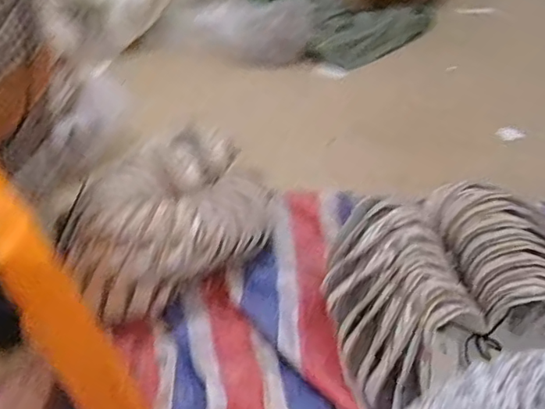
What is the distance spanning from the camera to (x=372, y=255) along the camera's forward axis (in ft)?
3.206

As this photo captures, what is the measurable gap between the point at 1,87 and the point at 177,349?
51.2 centimetres

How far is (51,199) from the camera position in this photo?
1.275 m

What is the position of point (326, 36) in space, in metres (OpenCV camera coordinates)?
(0.163, -0.506, 1.726)

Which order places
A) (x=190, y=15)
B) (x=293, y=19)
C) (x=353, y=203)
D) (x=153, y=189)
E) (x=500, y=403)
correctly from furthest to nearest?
(x=190, y=15)
(x=293, y=19)
(x=353, y=203)
(x=153, y=189)
(x=500, y=403)

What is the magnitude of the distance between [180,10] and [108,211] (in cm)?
115.0

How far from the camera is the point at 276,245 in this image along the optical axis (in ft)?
3.742

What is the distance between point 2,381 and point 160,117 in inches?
41.13

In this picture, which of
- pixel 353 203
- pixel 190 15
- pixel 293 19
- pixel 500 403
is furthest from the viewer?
pixel 190 15

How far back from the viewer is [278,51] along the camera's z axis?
174.2 cm

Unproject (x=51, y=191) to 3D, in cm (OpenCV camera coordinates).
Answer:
(-50.0, -3.0, 127.3)

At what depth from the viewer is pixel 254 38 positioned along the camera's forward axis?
67.71 inches

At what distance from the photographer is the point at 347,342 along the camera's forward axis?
36.18 inches

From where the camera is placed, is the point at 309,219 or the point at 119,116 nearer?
the point at 309,219

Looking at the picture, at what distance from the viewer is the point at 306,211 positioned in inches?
48.14

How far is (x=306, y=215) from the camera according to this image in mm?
1216

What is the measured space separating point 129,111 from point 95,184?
528 millimetres

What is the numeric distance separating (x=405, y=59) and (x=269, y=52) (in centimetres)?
43.5

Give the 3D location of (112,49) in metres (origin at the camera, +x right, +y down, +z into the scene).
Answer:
(-0.526, -0.510, 1.861)

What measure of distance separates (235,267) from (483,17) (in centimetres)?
140.2

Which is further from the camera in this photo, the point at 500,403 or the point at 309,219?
the point at 309,219

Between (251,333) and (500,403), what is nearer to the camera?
(500,403)

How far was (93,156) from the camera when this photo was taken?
1.418 meters
